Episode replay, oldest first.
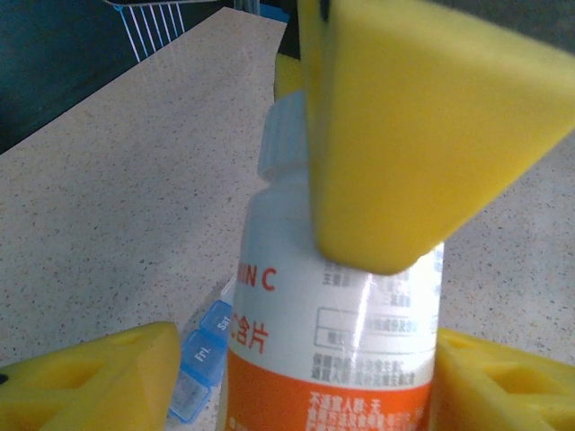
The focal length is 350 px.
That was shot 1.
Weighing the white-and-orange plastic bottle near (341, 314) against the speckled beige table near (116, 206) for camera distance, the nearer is the white-and-orange plastic bottle.
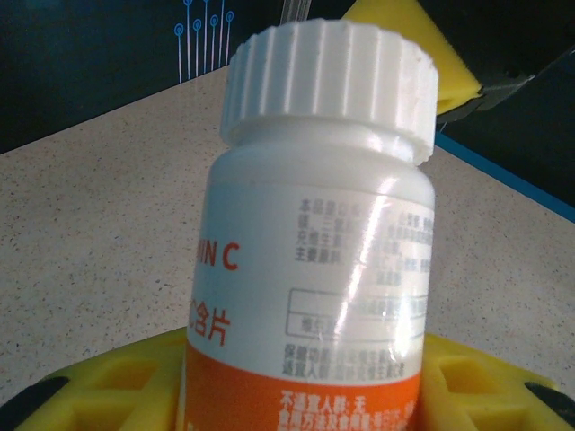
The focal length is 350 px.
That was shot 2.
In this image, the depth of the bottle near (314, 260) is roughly two inches.
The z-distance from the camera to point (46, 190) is fifteen inches.
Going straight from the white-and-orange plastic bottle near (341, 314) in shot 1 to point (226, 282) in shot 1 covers eleven inches.
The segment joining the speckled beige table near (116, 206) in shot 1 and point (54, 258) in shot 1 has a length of three inches.
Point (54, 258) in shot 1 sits thirteen inches from the camera.
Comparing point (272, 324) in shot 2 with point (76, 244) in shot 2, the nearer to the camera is point (272, 324) in shot 2.
